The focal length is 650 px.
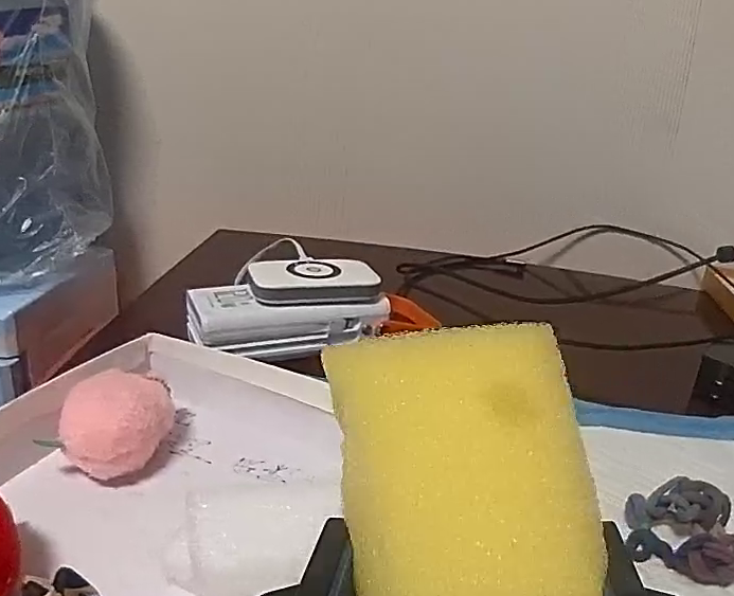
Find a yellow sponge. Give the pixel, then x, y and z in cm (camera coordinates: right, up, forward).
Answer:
[469,491], at (1.6, -3.0, 9.7)

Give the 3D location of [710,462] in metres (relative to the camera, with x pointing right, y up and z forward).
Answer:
(0.228, -0.107, 0.383)

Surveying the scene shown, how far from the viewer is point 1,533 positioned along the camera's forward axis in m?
0.23

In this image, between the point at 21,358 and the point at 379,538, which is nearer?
the point at 379,538

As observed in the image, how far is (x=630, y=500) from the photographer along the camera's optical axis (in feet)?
1.05

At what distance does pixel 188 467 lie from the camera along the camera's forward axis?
34.6 cm

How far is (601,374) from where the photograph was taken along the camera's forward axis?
50.4cm

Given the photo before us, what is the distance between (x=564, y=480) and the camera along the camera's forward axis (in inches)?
3.86

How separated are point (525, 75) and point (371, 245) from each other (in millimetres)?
283

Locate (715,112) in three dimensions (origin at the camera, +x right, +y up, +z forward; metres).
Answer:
(0.427, 0.249, 0.720)

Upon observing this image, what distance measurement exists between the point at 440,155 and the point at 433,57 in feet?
0.40

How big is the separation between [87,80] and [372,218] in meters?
0.41

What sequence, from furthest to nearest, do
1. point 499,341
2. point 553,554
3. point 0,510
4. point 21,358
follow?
point 21,358 → point 0,510 → point 499,341 → point 553,554

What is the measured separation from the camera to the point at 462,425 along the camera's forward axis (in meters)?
0.10

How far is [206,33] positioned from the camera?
783 mm

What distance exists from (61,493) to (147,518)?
56mm

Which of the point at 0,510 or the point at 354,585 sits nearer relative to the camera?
the point at 354,585

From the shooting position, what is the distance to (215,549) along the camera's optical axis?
23.3 cm
